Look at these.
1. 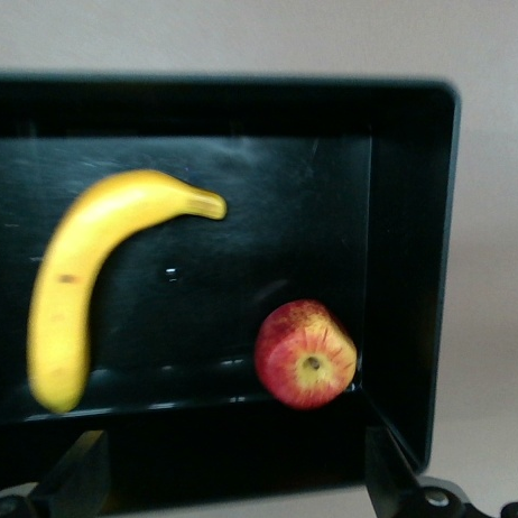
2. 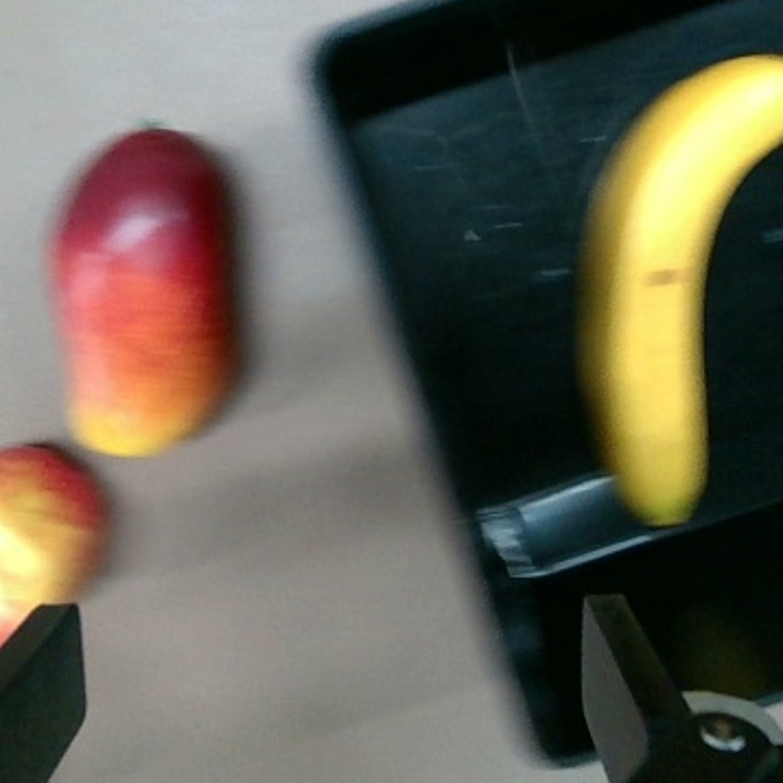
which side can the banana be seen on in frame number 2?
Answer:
Right.
